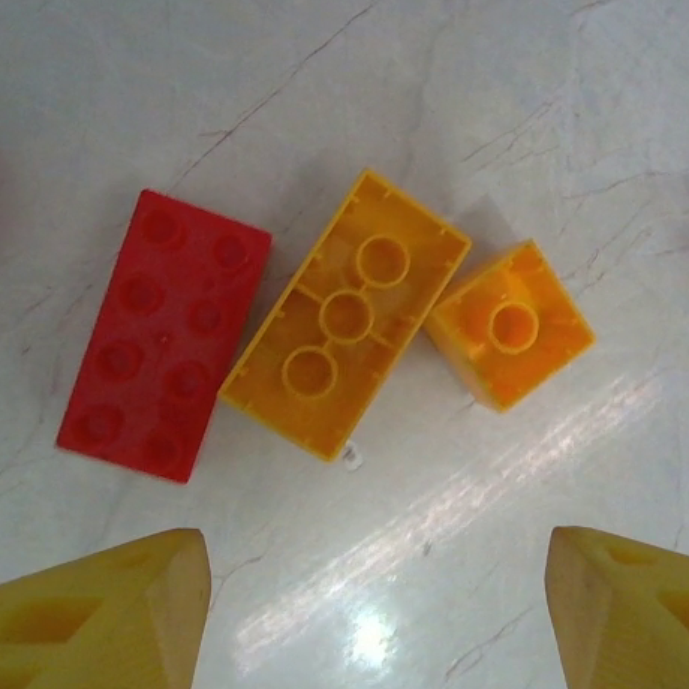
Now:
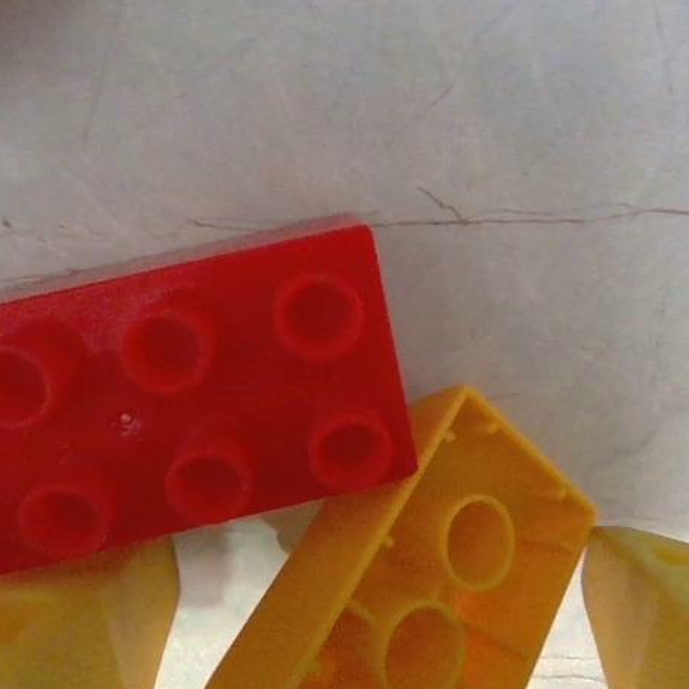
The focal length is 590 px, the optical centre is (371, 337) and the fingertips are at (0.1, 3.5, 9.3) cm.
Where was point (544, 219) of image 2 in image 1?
[262, 102]
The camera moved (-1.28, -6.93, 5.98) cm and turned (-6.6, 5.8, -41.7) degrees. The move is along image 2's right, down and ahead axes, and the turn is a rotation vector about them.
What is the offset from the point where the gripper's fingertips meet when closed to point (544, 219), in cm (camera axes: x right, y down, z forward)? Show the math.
Match in image 1: (262, 102)
Lens distortion: small
Corrected for the turn = (262, 102) rotated by (6.6, -5.8, 41.7) degrees = (419, -14)
Disparity in y = -14 − 219 = -233 px
Pixels from centre = -14 − 337 = -351 px
Depth = (focal length × move down − pixels from centre × move ahead) / disparity = (590 × (-6.93) − (-351) × 5.98) / (-233) = (-4088.7 − (-2098.98)) / (-233) = -1989.72 / (-233) = 8.5 cm
Right of the camera = (x − centre x) × depth / focal length = (544 − 371) × 8.5 / 590 = 2.5 cm
Down from the camera = (y − centre y) × depth / focal length = (219 − 337) × 8.5 / 590 = -1.7 cm
From the fingertips = (right, down, depth) − fingertips = (2.5, -1.7, 8.5) − (0.1, 3.5, 9.3) = (2.4, -5.2, -0.8) cm
Between the fingers? no
